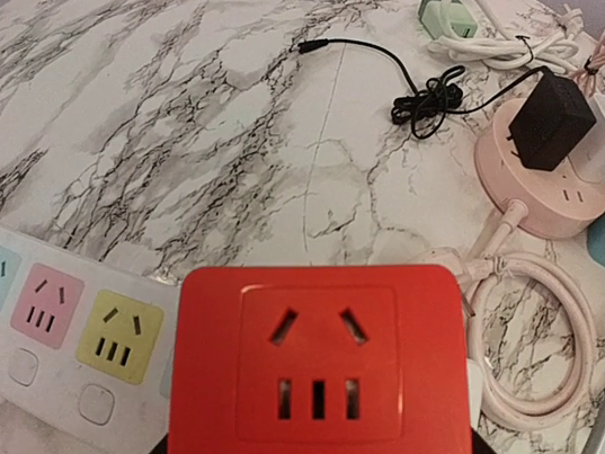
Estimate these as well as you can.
1. In terms of distance to the camera, which is greater: the spot at (113, 329) or the spot at (543, 300)? Answer in a sentence.
The spot at (543, 300) is farther.
2. Depth estimate for the spot at (313, 29), please. No need to be exact. Answer in a sentence.
The spot at (313, 29) sits about 291 millimetres away.
3. From this vantage point, how far off is the spot at (230, 240)? No need to be exact. Tell me briefly.
Looks like 199 millimetres.
4. distance the spot at (26, 302) and the spot at (230, 240)
No need to be exact. Tell me briefly.
Roughly 110 millimetres.
5. Are the camera and the spot at (539, 366) separated by more than 300 millimetres? Yes or no?
No.
6. Depth reading at the spot at (26, 302)? No need to be exact. Tell me briefly.
About 144 millimetres.
7. Is the spot at (397, 152) in excess of 300 millimetres from the lens? Yes or no?
No.
